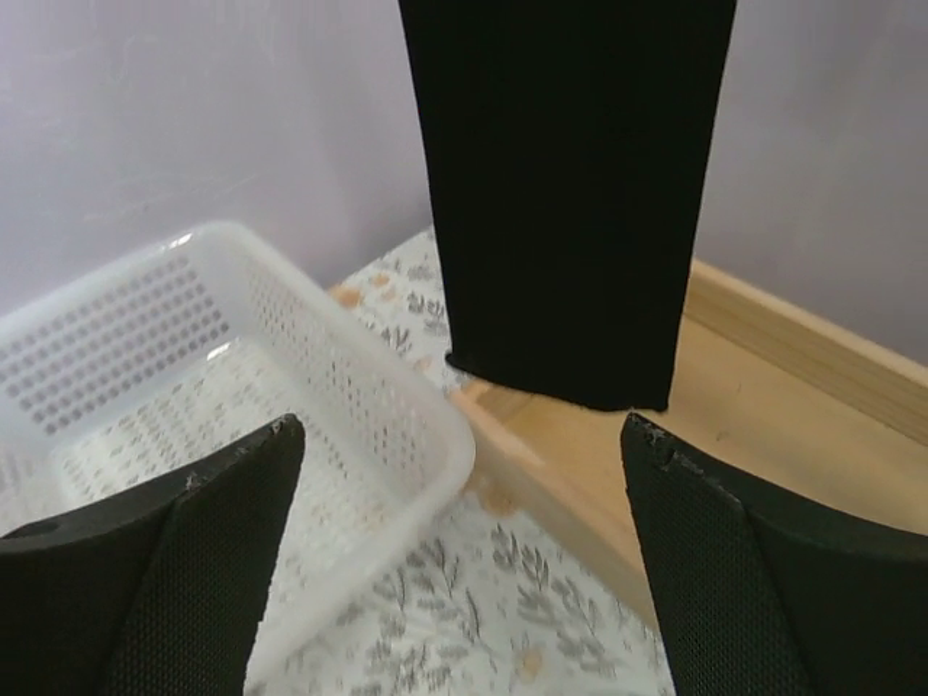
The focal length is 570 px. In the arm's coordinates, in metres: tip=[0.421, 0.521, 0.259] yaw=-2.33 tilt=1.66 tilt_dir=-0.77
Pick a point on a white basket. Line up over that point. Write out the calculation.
White basket: at (160, 358)
Spot straight below the gripper: (514, 686)
Error right in the image ≈ -0.290 m
Error up in the image ≈ 0.250 m
Image right, in the arm's axes = (cos(yaw), sin(yaw)) = (cos(-2.33), sin(-2.33)) = (-0.688, -0.725)
Image up, in the arm's axes = (-sin(yaw), cos(yaw)) = (0.725, -0.688)
Move = error right · image right + error up · image up = -0.290 · (-0.688, -0.725) + 0.250 · (0.725, -0.688) = (0.381, 0.038) m
New position = tip + move = (0.421, 0.521) + (0.381, 0.038) = (0.802, 0.559) m
Distance to move = √(0.381² + 0.038²) = 0.383 m
Lined up to begin with (within 0.02 m)? 0.383 ≥ 0.02, so no
